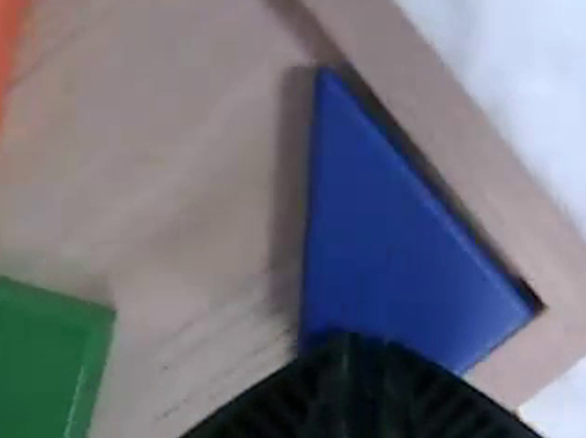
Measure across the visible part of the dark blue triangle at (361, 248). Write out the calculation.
Actual size: about 2.5 cm
Edge pixels: (302, 299), (431, 189)
Apparent size = sqrt((431 - 302)^2 + (299 - 189)^2) = 170 px
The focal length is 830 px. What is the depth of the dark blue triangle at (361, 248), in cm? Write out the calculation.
Depth = focal length * actual size / apparent size = 830 * 2.5 / 170 = 12.2 cm
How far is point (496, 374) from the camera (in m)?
0.13
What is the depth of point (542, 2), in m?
0.12
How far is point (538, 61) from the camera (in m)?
0.12
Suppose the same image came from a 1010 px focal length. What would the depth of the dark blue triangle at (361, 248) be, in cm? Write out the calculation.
Depth = focal length * actual size / apparent size = 1010 * 2.5 / 170 = 14.9 cm
